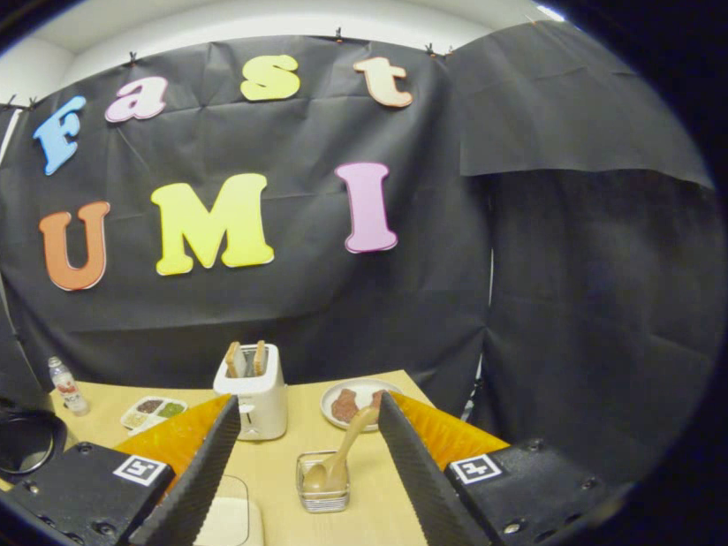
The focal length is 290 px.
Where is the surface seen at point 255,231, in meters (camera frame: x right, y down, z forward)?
(-0.306, -0.138, 0.766)

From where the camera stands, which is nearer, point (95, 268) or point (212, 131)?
point (95, 268)

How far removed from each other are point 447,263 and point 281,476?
83.5 centimetres

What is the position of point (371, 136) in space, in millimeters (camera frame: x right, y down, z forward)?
(49, -528, 873)

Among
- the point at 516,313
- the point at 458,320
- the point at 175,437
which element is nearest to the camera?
the point at 175,437

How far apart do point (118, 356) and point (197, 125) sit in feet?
2.907

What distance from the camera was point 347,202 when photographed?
2.756ft

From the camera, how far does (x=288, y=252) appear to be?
2.611ft

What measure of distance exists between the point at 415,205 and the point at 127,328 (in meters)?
1.023

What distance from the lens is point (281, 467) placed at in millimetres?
382

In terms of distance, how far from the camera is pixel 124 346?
0.609 metres

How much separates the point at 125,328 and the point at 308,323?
58.1 centimetres

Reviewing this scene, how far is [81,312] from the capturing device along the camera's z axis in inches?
21.15

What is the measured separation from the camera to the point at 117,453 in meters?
0.046

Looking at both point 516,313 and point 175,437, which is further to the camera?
point 516,313

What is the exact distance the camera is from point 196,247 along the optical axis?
0.707 metres

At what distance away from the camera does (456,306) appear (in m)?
0.965

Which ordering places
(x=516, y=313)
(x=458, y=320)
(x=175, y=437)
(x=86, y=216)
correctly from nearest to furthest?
1. (x=175, y=437)
2. (x=86, y=216)
3. (x=516, y=313)
4. (x=458, y=320)

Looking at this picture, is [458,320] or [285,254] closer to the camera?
[285,254]

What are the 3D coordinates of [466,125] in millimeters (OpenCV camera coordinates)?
(424, -632, 896)

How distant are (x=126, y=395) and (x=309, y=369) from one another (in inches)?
22.70

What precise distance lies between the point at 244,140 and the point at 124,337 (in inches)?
31.41

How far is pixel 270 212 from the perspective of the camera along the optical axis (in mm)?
780
